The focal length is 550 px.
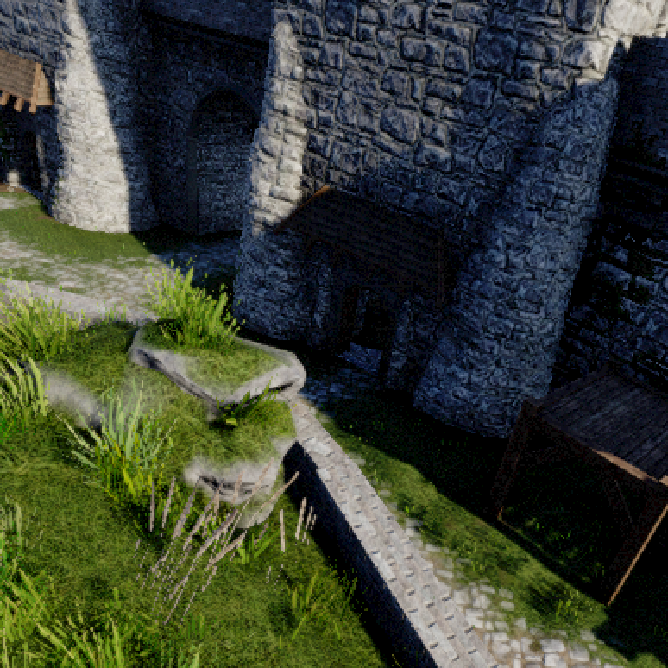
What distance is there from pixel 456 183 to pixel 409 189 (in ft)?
4.83

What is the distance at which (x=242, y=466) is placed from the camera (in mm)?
6076

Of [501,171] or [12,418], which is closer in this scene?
[12,418]

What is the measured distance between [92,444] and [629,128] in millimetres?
13245

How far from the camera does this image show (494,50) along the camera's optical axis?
1339 cm

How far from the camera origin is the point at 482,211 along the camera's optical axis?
14.5 meters

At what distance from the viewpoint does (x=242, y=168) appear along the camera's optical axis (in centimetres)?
2886

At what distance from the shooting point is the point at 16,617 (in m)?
4.05

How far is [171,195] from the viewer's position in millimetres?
28298

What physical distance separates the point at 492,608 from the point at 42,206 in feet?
88.3

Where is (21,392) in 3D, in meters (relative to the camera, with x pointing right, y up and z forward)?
(-3.21, -0.67, 6.31)

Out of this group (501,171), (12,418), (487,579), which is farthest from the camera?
(501,171)

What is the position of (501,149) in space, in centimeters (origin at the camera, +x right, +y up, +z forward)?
(418, 446, 1378)

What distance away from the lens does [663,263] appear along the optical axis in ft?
43.2

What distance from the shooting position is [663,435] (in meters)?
10.6

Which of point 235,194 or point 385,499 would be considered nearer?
point 385,499

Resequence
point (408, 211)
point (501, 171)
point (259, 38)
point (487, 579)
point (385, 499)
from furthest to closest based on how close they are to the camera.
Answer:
point (259, 38)
point (408, 211)
point (501, 171)
point (385, 499)
point (487, 579)

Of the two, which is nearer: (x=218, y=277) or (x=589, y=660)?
(x=589, y=660)

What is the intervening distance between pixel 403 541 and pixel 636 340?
11494 mm

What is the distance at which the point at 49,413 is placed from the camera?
6.49 meters

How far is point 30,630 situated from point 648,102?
48.4 feet

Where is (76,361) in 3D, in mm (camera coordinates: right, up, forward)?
(-2832, -364, 6729)

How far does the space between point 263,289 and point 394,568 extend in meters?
15.3
